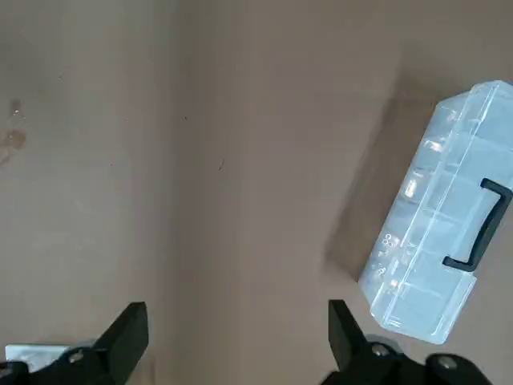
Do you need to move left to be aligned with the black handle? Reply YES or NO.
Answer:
NO
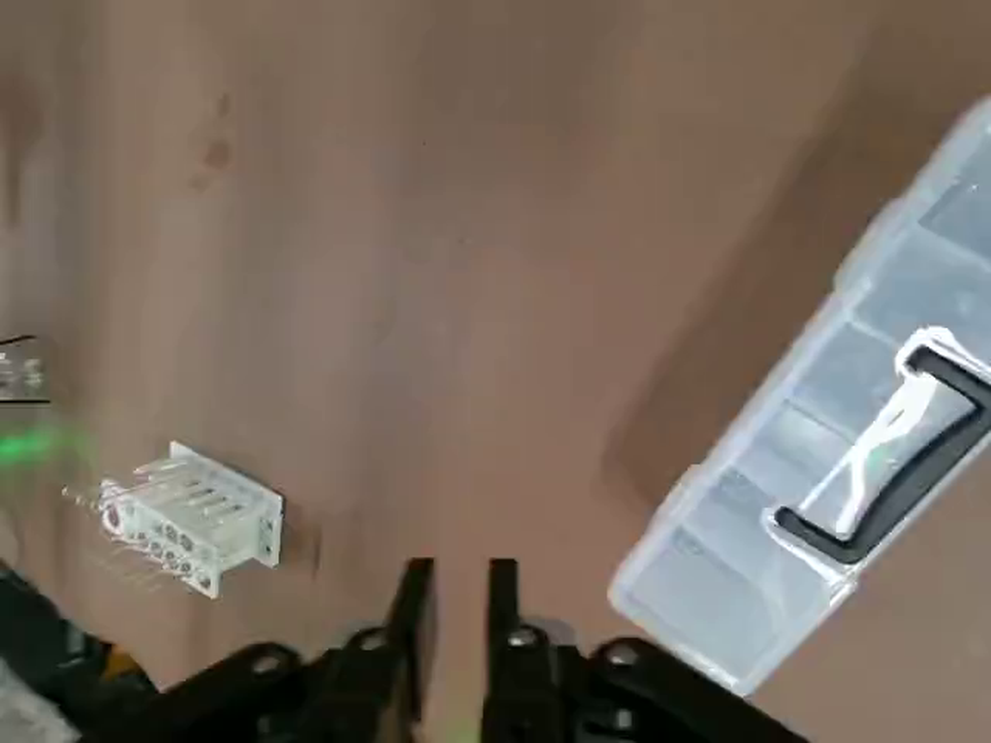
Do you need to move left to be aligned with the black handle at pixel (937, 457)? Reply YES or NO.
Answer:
NO
